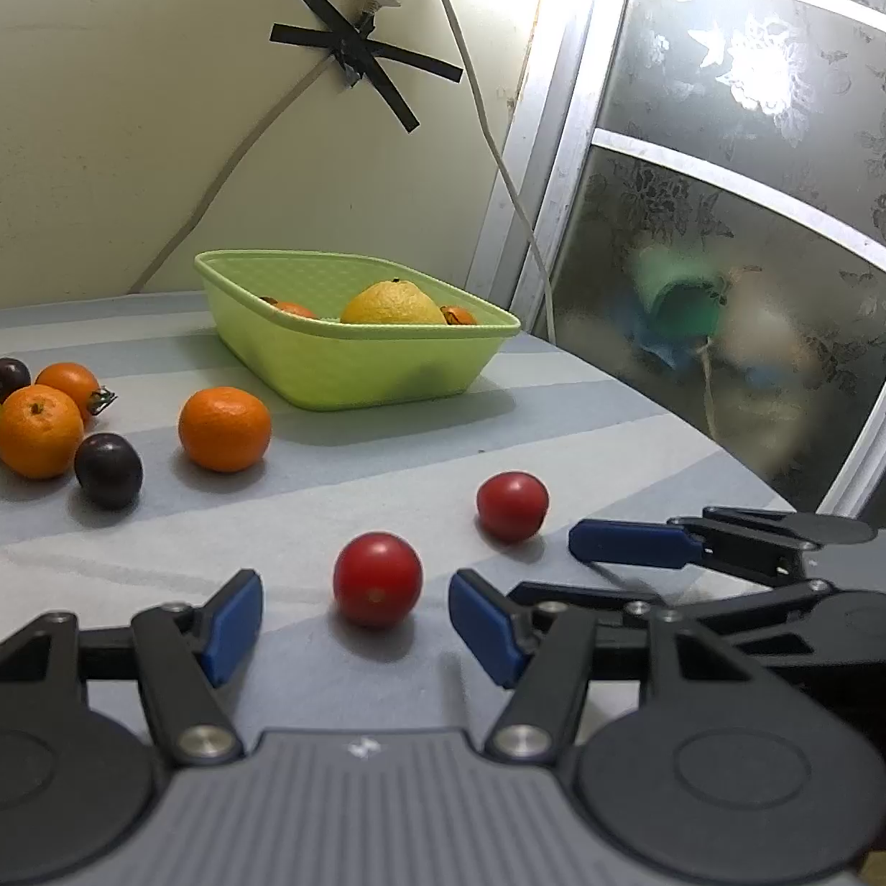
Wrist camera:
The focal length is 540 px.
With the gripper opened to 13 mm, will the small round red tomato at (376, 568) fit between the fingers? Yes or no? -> no
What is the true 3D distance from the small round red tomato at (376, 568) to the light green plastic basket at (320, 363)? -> 129 mm
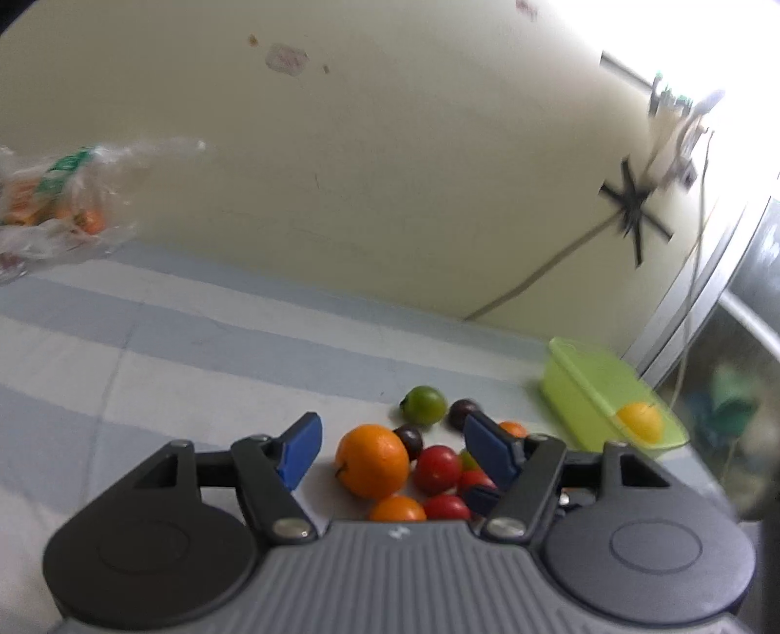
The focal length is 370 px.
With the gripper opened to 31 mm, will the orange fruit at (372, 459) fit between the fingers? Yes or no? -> no
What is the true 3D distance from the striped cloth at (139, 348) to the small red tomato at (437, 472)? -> 223 mm
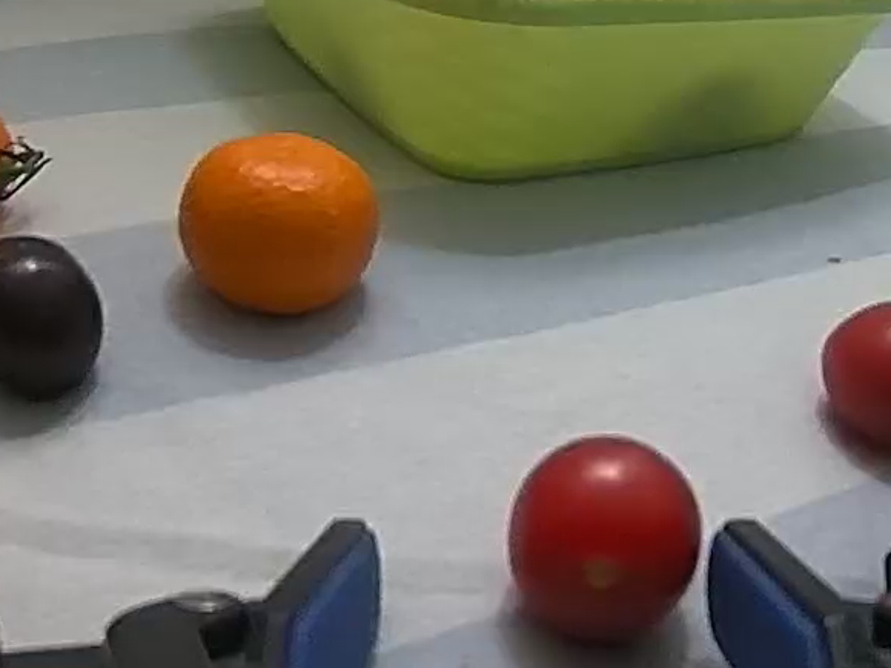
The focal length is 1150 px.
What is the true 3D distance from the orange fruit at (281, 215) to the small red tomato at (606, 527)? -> 88 mm
